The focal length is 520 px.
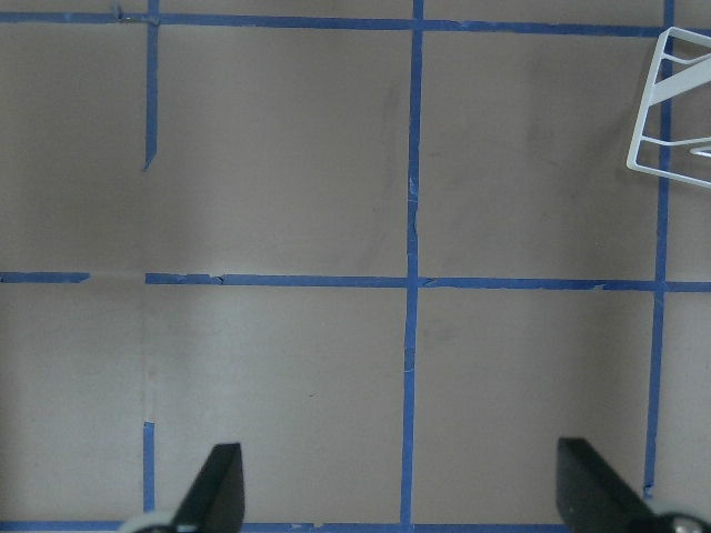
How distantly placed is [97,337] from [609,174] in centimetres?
50.7

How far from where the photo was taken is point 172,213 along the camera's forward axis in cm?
48.2

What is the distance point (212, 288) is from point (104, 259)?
10.4 cm

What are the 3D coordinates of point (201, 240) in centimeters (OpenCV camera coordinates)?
(-14.6, -2.5, 48.4)

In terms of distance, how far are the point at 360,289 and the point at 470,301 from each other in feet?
0.346

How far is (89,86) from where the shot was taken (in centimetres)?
47.5

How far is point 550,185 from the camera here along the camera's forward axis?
0.488m

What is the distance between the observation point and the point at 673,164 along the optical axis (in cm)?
48.9

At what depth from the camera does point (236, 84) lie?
0.478m

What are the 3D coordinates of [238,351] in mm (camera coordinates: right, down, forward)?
(-113, 80, 490)

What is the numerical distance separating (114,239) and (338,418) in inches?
10.60

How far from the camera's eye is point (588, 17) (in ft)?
1.578

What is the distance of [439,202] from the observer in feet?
1.597

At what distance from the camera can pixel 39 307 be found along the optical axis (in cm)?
48.4
